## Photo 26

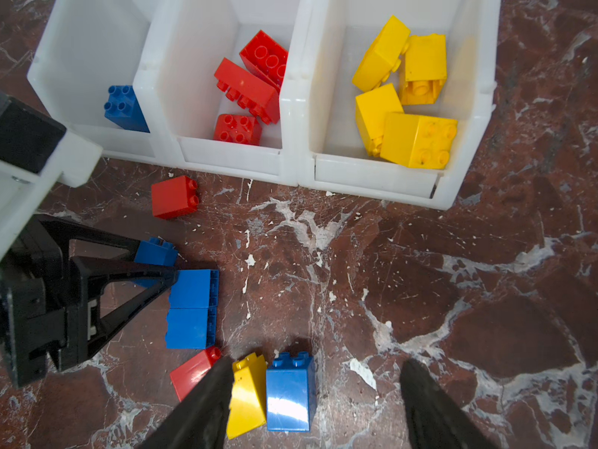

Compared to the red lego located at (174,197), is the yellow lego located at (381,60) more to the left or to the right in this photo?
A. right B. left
A
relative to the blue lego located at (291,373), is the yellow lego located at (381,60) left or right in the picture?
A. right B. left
A
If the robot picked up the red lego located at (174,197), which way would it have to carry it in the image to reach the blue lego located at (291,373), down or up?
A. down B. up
A
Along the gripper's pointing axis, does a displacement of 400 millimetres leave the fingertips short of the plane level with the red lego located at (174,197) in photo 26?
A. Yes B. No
B
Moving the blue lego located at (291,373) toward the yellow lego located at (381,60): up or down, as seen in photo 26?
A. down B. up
B
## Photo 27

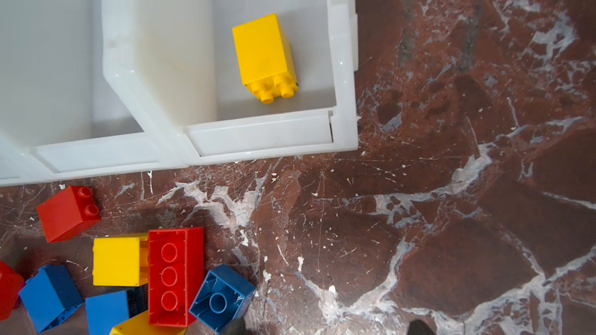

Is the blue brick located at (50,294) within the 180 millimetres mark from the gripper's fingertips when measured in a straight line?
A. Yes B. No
B
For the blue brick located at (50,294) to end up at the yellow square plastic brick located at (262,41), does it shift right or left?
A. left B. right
B
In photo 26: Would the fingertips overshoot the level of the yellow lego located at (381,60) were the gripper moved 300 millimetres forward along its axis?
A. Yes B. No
A
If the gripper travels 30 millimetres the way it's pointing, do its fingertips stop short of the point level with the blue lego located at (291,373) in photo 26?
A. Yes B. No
A
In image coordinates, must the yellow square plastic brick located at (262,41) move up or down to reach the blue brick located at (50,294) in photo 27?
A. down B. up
A
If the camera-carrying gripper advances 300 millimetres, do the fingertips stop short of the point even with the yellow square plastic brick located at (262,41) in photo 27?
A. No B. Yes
A
